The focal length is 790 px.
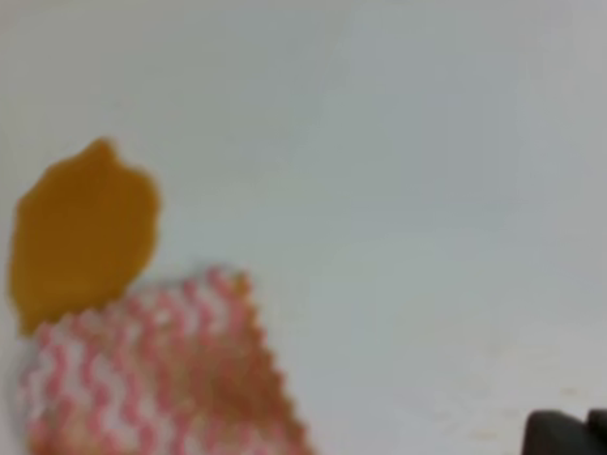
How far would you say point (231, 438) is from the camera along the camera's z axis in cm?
29.8

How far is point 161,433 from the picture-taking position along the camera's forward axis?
0.977ft

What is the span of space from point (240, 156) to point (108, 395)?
0.411 feet

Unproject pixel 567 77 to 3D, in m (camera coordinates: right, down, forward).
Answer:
(0.124, -0.070, 0.391)

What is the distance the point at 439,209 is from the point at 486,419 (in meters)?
0.095

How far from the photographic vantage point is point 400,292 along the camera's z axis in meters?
0.331

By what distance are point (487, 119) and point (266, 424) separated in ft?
0.582

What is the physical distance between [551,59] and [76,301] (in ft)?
0.825

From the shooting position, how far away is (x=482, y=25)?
1.351 ft

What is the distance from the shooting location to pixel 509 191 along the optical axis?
0.357 metres

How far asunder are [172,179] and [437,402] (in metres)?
0.152

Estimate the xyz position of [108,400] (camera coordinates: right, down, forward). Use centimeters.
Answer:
(-7.5, 6.7, 30.2)

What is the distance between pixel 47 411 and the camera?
0.299 meters

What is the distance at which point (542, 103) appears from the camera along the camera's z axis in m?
0.383

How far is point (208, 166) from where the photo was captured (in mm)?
362

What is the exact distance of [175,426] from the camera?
30.0cm

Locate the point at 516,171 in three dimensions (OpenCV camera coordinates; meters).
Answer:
(0.094, -0.024, 0.363)
